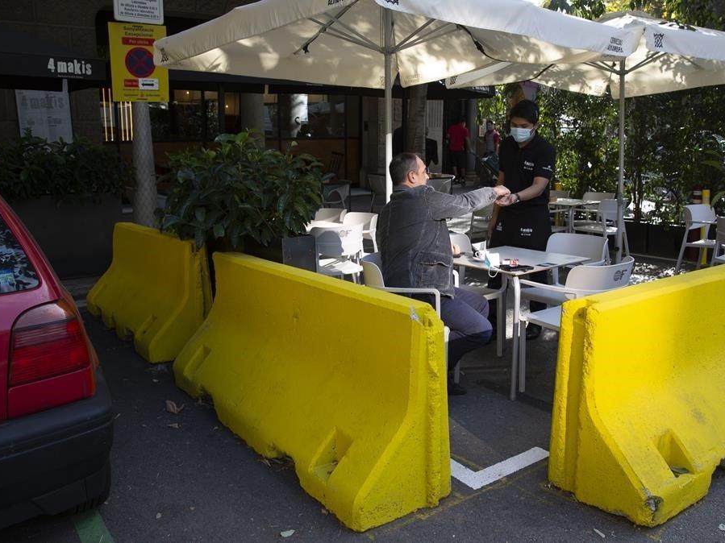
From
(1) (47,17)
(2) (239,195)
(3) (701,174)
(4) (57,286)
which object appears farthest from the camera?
(1) (47,17)

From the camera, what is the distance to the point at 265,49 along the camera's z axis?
6094 mm

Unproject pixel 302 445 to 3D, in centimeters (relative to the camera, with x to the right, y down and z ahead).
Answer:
(-29, 86, 346)

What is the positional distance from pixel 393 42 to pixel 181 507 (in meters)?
4.17

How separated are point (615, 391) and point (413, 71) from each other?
454cm

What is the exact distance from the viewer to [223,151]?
16.4 ft

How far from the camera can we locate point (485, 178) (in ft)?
64.2

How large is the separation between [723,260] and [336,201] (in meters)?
5.61

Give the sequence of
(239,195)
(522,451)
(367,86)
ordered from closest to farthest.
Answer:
(522,451), (239,195), (367,86)

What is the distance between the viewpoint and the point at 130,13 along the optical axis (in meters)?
7.34

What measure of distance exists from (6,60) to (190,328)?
12.3ft

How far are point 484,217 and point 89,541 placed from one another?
9773 mm

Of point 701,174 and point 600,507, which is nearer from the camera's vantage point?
point 600,507

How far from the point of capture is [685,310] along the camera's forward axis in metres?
3.48

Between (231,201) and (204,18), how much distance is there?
9882 mm

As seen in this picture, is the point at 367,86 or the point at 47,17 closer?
the point at 367,86

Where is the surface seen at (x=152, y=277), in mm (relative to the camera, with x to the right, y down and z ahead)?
(-1748, 50, 5847)

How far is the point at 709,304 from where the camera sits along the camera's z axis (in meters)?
3.65

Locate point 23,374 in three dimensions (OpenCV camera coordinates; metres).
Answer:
(-1.24, 0.38, 2.59)

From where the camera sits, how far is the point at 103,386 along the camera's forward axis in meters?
2.92

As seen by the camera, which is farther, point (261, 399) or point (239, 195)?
point (239, 195)

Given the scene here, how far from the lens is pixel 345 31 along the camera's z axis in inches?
223

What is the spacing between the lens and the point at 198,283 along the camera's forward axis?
5.19m
